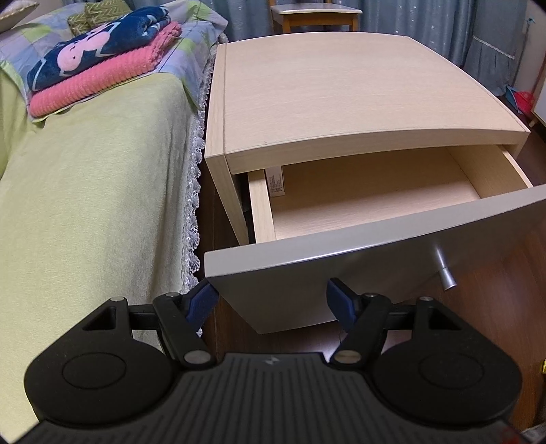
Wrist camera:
Input: The light wooden nightstand at pixel [341, 92] to the surface at [292, 366], how far? Reply in plain English.
Output: Straight-line distance, the light wooden nightstand at pixel [341, 92] to the surface at [292, 366]: 9.8 in.
Input: The paper label at pixel [276, 179] to the folded navy blanket at pixel [99, 44], how far? Reply in plain English.
Output: Straight-line distance, the paper label at pixel [276, 179] to the folded navy blanket at pixel [99, 44]: 27.0 in.
Input: The green-covered bed at pixel [85, 205] to the surface at [100, 139], how far? Reply in plain English.
Output: Straight-line distance, the green-covered bed at pixel [85, 205] to the surface at [100, 139]: 6.2 in.
Input: The surface at [351, 197] to the surface at [146, 255], how far? Reply in plain English.
Output: Straight-line distance, the surface at [351, 197] to the surface at [146, 255]: 11.3 in.
Input: The surface at [292, 257] to the surface at [191, 350], how far? Reply in plain English.
Output: Straight-line distance, the surface at [292, 257] to the surface at [191, 350]: 2.7 in.
Input: Do you think the light wooden nightstand at pixel [341, 92] or the green-covered bed at pixel [85, 205] is closer to the camera? Reply in plain English.
Output: Weighing the light wooden nightstand at pixel [341, 92] against the green-covered bed at pixel [85, 205] for camera distance, the nearer is the light wooden nightstand.
Input: camera to the paper label at pixel [276, 179] distance pls
Reply in plain English.
Output: Relative to the camera, the paper label at pixel [276, 179] sits at a depth of 11.8 in.
